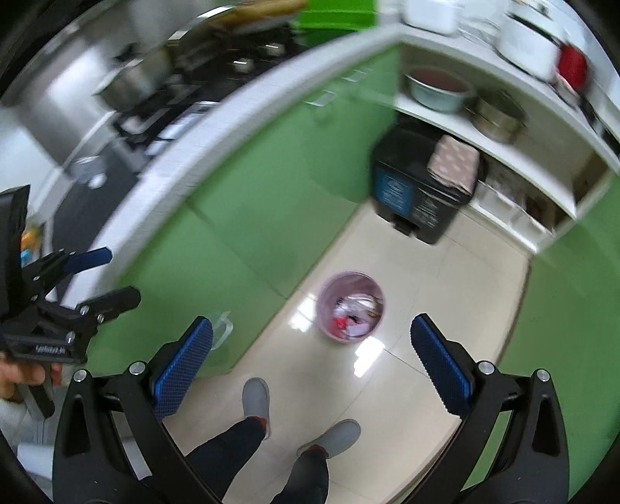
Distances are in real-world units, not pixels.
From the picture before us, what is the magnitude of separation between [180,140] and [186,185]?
0.098 metres

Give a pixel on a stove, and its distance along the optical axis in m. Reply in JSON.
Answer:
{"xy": [163, 89], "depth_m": 0.377}

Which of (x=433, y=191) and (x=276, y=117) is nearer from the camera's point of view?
(x=276, y=117)

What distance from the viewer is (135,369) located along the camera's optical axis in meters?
0.060

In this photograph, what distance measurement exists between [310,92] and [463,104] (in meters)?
0.761

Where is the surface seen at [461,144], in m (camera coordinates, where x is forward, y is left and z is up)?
(0.695, -0.567, 0.399)

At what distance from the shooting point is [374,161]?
0.797 m

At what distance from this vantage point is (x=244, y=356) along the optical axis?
0.910 meters

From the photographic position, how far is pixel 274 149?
1.414 feet

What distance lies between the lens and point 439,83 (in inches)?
27.70

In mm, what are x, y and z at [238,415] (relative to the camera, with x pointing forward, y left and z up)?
(803, 301, -693)

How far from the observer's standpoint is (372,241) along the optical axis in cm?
104.5

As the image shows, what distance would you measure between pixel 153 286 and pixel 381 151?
2.660 feet

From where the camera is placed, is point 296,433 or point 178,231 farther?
point 296,433

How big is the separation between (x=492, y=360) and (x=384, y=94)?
1133 millimetres

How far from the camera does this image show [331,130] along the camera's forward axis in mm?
546

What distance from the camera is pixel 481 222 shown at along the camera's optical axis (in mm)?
976

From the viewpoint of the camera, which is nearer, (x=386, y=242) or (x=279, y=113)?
(x=279, y=113)
